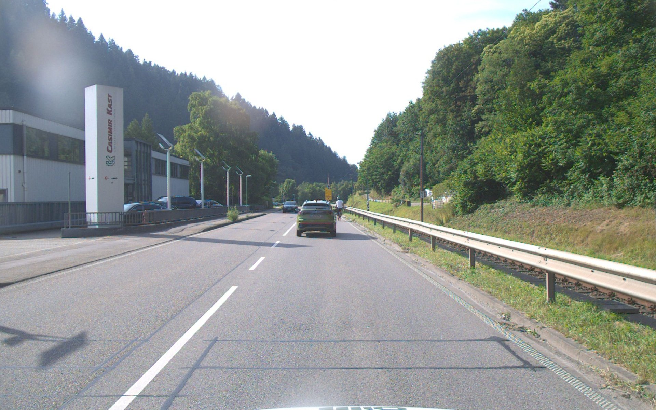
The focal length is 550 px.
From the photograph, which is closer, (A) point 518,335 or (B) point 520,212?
(A) point 518,335

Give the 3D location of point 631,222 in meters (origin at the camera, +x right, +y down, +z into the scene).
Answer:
(12.05, 0.80, 22.30)

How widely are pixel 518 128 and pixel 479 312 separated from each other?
3604 cm

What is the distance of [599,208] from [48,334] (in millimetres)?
26081

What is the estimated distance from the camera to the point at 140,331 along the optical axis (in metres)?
6.36

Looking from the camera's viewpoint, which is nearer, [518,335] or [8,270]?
[518,335]

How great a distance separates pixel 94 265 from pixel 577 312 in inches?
409

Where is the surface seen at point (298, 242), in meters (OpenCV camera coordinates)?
(-1.31, 1.43, 20.47)

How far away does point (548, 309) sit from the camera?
698 centimetres

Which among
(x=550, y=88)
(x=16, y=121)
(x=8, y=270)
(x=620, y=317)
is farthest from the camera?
(x=550, y=88)

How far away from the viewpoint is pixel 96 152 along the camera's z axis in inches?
936

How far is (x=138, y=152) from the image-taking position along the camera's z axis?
45.5m

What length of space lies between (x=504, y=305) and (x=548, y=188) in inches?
1093

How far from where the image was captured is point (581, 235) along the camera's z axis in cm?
2458

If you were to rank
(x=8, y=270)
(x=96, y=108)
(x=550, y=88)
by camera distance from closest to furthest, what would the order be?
(x=8, y=270) → (x=96, y=108) → (x=550, y=88)

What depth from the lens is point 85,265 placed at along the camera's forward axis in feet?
41.7

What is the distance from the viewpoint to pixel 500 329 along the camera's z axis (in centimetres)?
658

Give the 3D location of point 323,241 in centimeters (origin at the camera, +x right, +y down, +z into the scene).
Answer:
(-38, 143, 2075)

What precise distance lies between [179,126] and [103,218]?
184 feet

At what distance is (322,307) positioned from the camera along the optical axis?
26.4ft

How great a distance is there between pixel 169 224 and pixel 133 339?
74.3 feet

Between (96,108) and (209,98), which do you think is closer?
(96,108)

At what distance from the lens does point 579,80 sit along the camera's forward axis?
30.4 metres
